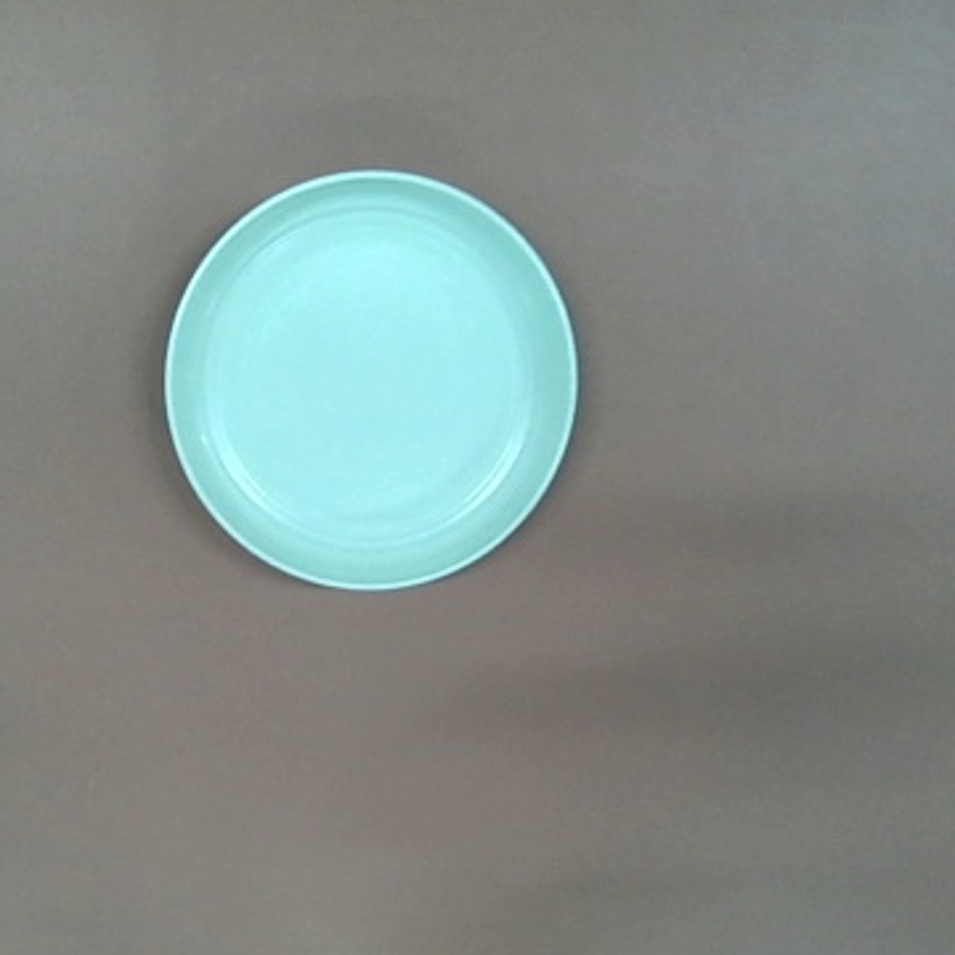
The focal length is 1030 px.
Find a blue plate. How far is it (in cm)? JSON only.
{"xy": [375, 378], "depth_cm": 51.5}
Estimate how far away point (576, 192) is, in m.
0.49
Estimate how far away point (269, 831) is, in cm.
60.1
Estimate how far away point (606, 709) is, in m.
0.58
